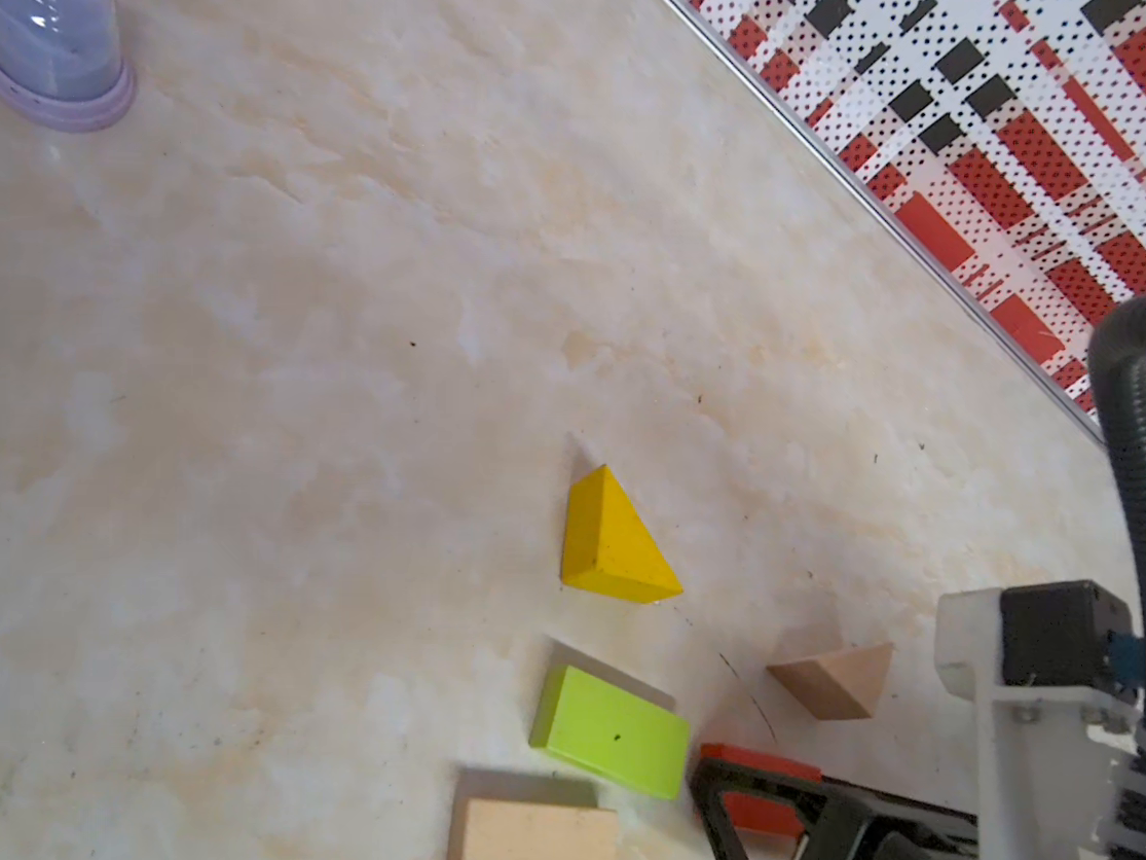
The width across the lime block seen at x=610, y=729 works out to 0.032 meters.
The vector from the tan block seen at x=533, y=851 to the table seen at x=191, y=562 has a length of 0.143 meters.
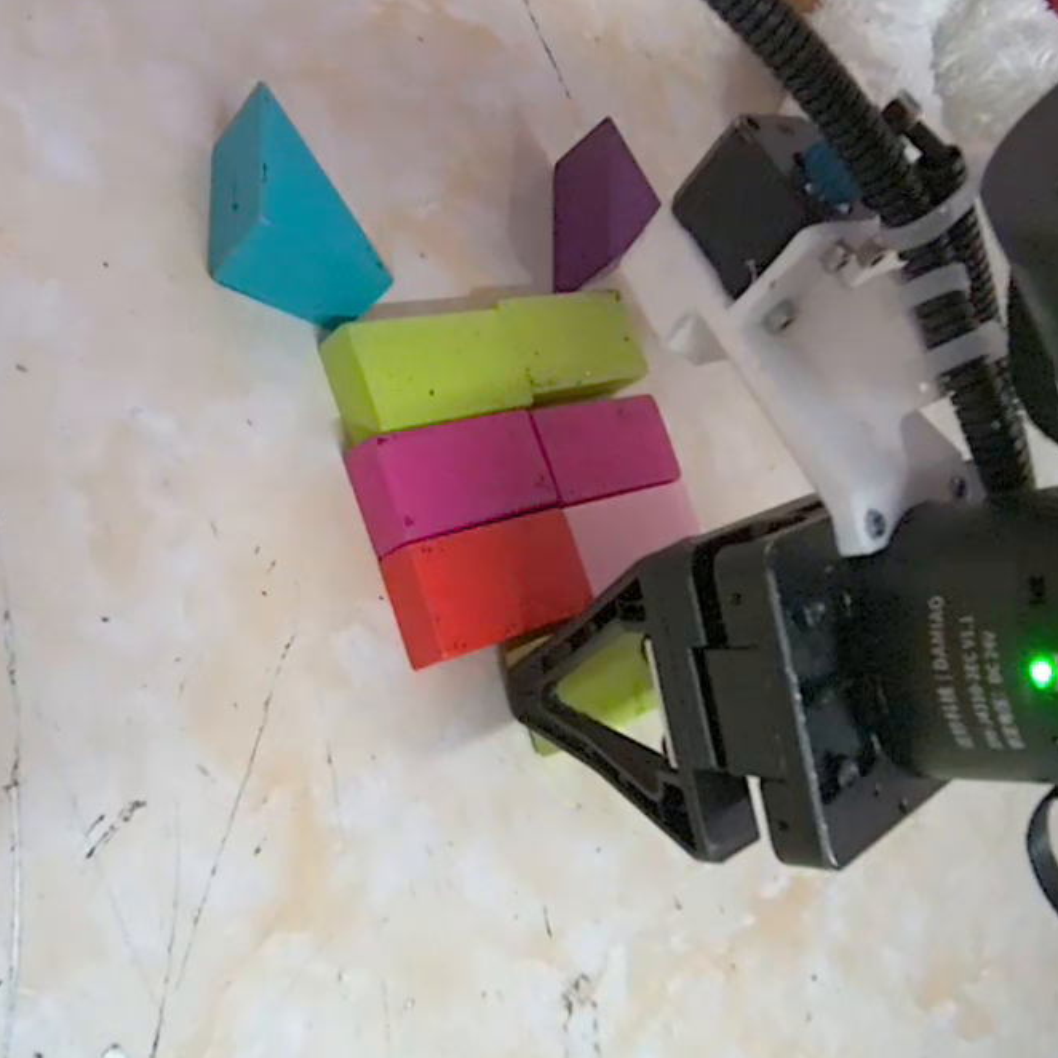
The width across the teal wedge seen at x=283, y=210 works out to 0.037 meters.
The vector from the purple wedge seen at x=596, y=202 to the teal wedge seen at x=283, y=210 has a length of 0.137 meters.
